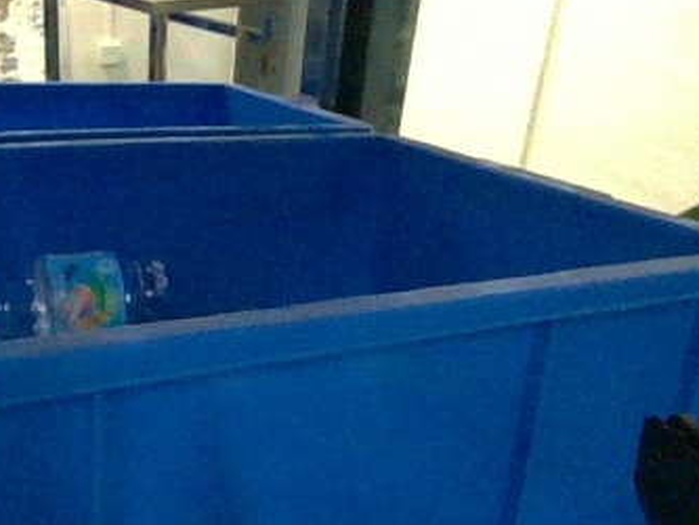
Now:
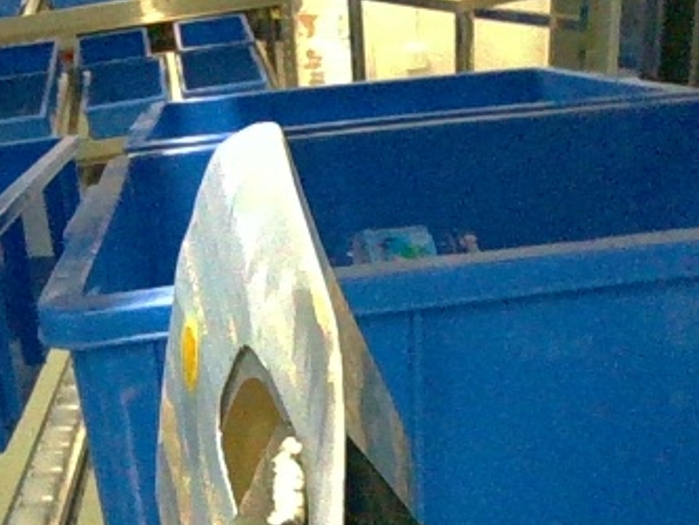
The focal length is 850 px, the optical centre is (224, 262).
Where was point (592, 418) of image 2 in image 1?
[274, 490]
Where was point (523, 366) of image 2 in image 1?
[206, 442]
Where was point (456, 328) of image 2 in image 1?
[136, 407]
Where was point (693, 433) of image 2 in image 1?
[367, 497]
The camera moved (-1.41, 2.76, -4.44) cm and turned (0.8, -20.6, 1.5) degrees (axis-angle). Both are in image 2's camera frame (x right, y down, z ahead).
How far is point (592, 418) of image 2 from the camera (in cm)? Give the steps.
Match in image 1: (274, 490)
Lens distortion: small
Corrected for the turn = (274, 490) rotated by (-0.8, 20.6, -1.5) degrees = (610, 519)
Disparity in y = 519 - 418 = 101 px
Pixels from centre = 519 - 262 = 257 px
Depth = (focal length * move down - pixels from centre * move ahead) / disparity = (850 * 2.76 - 257 * (-4.44)) / 101 = (2346 - (-1141.08)) / 101 = 3487.08 / 101 = 34.5 cm
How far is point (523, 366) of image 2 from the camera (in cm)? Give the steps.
Match in image 1: (206, 442)
Lens distortion: small
Corrected for the turn = (206, 442) rotated by (-0.8, 20.6, -1.5) degrees = (529, 462)
Disparity in y = 462 - 366 = 96 px
Pixels from centre = 462 - 262 = 200 px
Depth = (focal length * move down - pixels from centre * move ahead) / disparity = (850 * 2.76 - 200 * (-4.44)) / 96 = (2346 - (-888)) / 96 = 3234 / 96 = 33.7 cm
